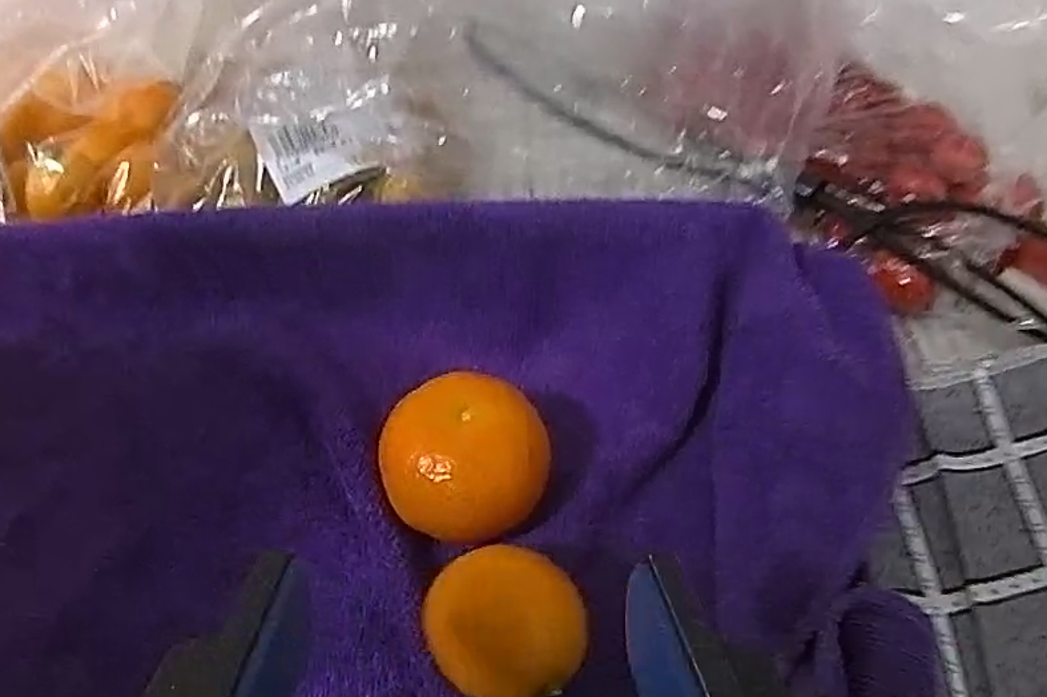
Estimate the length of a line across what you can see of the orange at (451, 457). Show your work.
Physical span ≈ 3.9 cm
Opposite edges: (378, 457), (550, 457)
Span in the image = 550 − 378 = 172 px
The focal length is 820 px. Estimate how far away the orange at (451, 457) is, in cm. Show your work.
Distance from the camera = focal length × physical span ÷ span in the image = 820 × 3.9 ÷ 172 = 18.6 cm
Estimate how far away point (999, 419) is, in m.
0.203
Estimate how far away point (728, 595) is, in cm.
17.4
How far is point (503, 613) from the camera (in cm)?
15.6
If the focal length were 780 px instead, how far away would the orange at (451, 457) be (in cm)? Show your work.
Distance from the camera = focal length × physical span ÷ span in the image = 780 × 3.9 ÷ 172 = 17.7 cm
